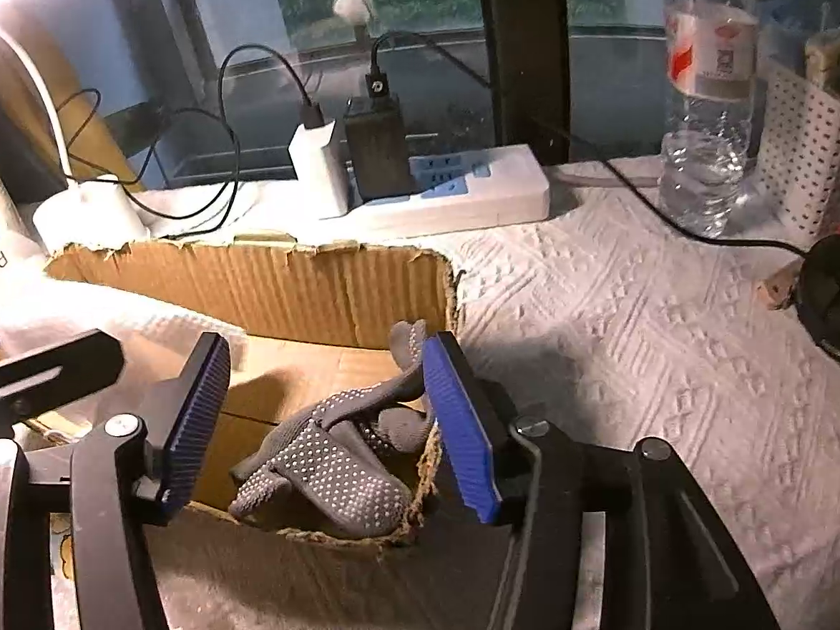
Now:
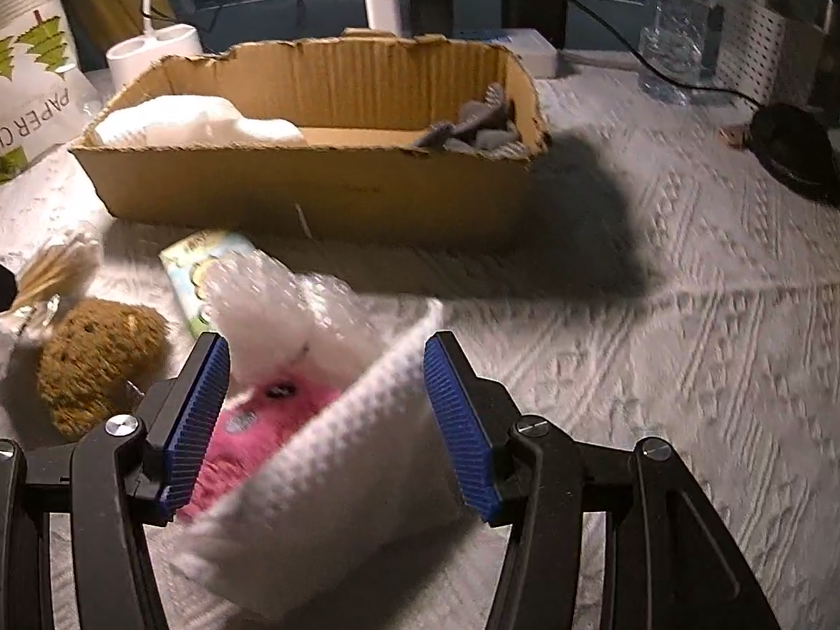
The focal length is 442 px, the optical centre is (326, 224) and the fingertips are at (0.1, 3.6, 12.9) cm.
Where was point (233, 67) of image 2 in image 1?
[131, 262]
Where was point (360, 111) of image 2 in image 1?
[271, 321]
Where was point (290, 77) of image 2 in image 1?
[189, 280]
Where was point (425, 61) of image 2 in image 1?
[337, 271]
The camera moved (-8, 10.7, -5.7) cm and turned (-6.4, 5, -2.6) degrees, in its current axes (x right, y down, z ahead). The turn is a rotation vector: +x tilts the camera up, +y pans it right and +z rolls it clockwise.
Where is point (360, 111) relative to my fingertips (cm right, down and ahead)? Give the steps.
Match in image 1: (271, 321)
Lens distortion: small
With the camera's turn undone = (271, 321) rotated by (6.4, -5, 2.6) degrees = (229, 268)
Disparity in y = 268 - 111 = 157 px
Pixels from centre = 268 - 224 = 44 px
Depth = (focal length * move down - pixels from centre * move ahead) / disparity = (442 * 10.7 - 44 * (-5.7)) / 157 = (4729.4 - (-250.8)) / 157 = 4980.2 / 157 = 31.7 cm
Right of the camera: about 2.5 cm
Down from the camera: about -8.3 cm
Offset = (right, down, depth) - fingertips = (2.5, -8.3, 31.7) - (0.1, 3.6, 12.9) = (2.4, -11.9, 18.8) cm
Would the fingertips close on that exact spot? no
